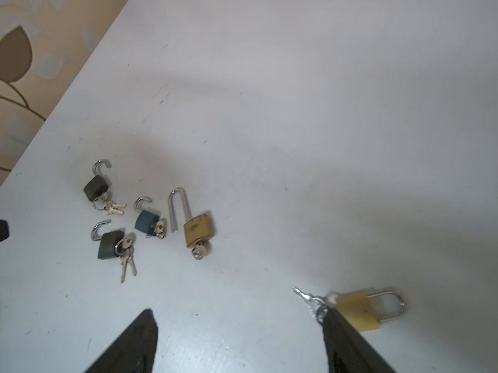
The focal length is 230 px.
The dark padlock at <95, 188> and the small blue padlock at <150, 224> differ in distance from the gripper's fingertips, and the farther object is the dark padlock.
Which way the dark padlock at <95, 188> moves to reach the brass padlock at <198, 229>, left or right in the image: right.
